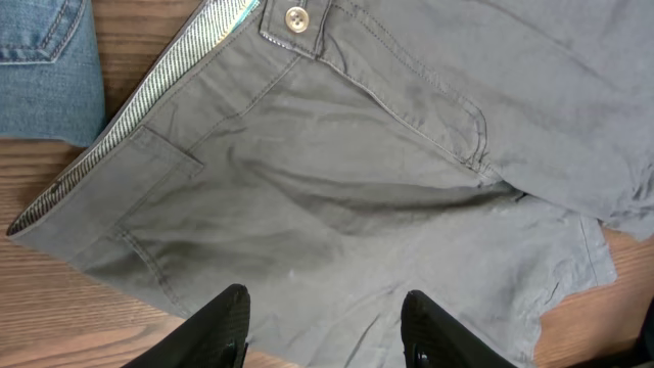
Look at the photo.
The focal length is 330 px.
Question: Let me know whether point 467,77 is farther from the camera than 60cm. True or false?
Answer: False.

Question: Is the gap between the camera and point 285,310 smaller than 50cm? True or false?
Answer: True.

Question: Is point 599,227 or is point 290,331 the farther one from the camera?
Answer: point 599,227

